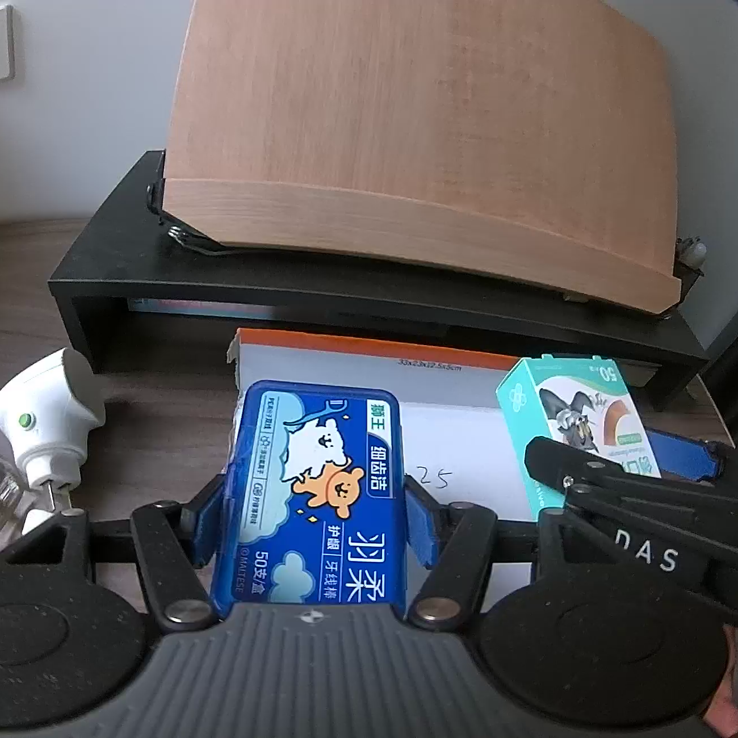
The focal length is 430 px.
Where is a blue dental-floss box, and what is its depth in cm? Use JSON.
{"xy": [315, 498], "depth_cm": 12.8}
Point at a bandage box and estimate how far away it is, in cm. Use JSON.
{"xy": [579, 403], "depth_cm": 17.0}
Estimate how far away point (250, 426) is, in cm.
14.3
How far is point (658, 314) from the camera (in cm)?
25.0
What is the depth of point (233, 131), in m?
0.20
